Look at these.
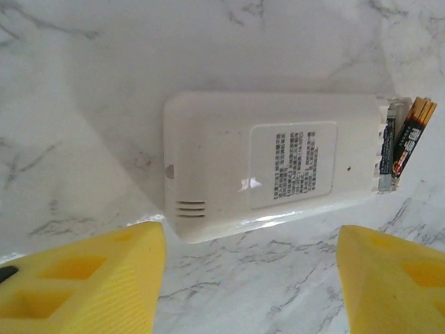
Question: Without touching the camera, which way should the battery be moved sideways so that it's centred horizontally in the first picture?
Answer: left

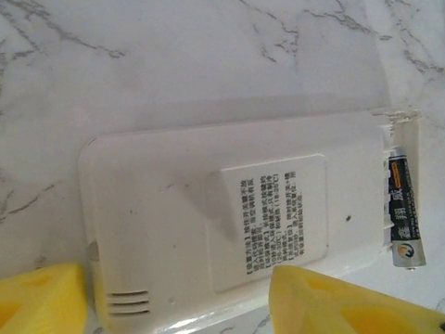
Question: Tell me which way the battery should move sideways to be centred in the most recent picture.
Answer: left

